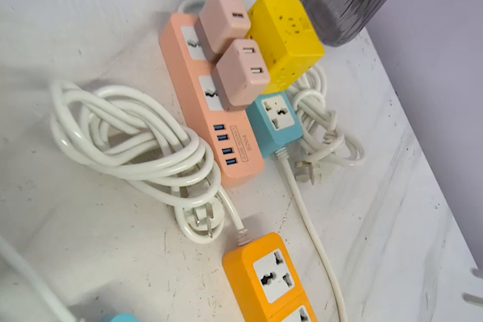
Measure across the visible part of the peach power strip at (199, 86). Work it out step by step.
Actual size ≈ 15.6 cm
Edges: (167, 23), (247, 180)
Size in the image = √((247 - 167)² + (180 - 23)²) = 176 px
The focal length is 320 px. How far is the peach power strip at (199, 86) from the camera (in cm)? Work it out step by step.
Depth = focal length · actual size / size in the image = 320 · 15.6 / 176 = 28.4 cm
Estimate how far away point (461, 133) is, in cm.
53.2
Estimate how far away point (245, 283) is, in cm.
26.6
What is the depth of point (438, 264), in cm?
46.9
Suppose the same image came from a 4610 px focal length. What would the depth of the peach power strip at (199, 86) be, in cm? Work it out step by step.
Depth = focal length · actual size / size in the image = 4610 · 15.6 / 176 = 408.6 cm
